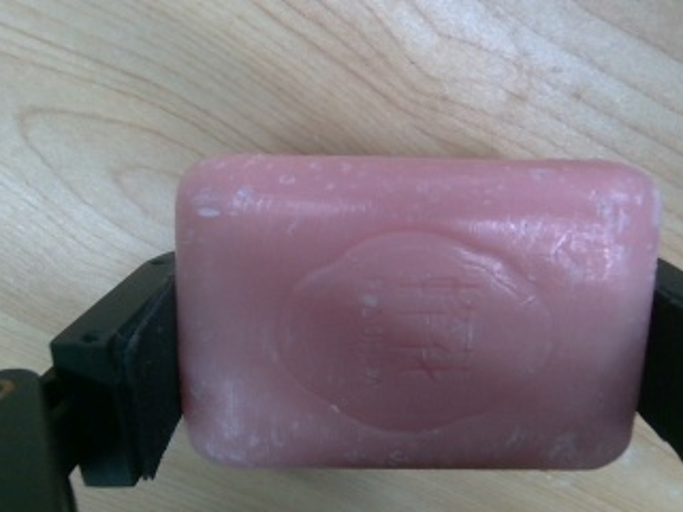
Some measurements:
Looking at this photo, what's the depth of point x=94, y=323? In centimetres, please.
approx. 6.5 centimetres

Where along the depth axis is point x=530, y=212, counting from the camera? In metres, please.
approx. 0.063 metres

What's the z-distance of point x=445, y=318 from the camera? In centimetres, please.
approx. 6.7 centimetres

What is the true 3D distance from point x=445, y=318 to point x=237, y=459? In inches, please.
approx. 1.6 inches

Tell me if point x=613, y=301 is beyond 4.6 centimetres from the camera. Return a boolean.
true

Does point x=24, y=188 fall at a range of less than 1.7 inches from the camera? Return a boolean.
false

